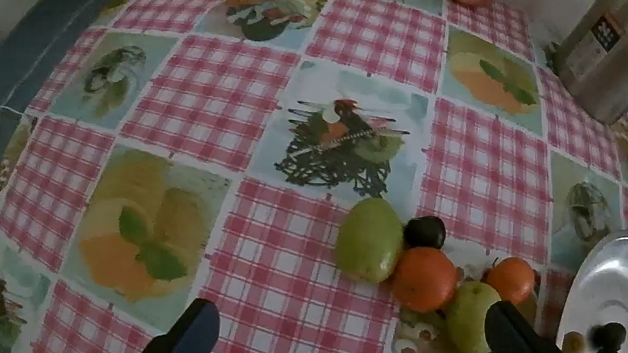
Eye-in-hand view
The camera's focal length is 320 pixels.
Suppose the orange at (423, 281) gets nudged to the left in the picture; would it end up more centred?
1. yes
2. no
1

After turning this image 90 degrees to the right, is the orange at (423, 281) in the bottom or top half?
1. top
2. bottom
2

